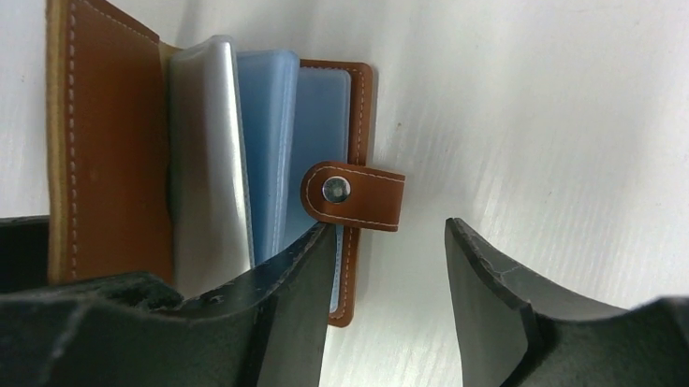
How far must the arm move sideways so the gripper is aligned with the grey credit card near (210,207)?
I'd say 2.0 in to the left.

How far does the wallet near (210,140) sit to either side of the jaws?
Should be 2.0 in to the left.

